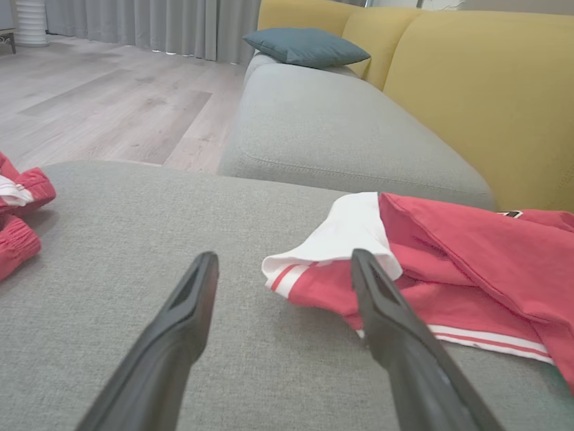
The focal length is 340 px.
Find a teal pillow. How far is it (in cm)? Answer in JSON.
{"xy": [311, 48], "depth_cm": 155.2}
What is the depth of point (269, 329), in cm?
23.5
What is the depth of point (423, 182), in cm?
64.7
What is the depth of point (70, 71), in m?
2.174
